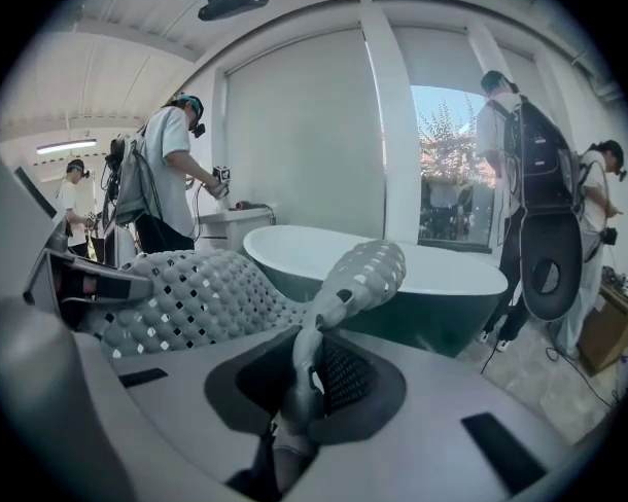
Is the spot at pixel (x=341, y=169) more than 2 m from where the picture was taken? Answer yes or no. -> No
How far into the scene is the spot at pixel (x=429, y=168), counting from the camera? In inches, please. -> Approximately 34.8 in
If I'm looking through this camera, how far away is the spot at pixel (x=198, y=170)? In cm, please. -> Approximately 57.7 cm
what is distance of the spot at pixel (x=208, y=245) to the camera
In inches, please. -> Approximately 36.0 in
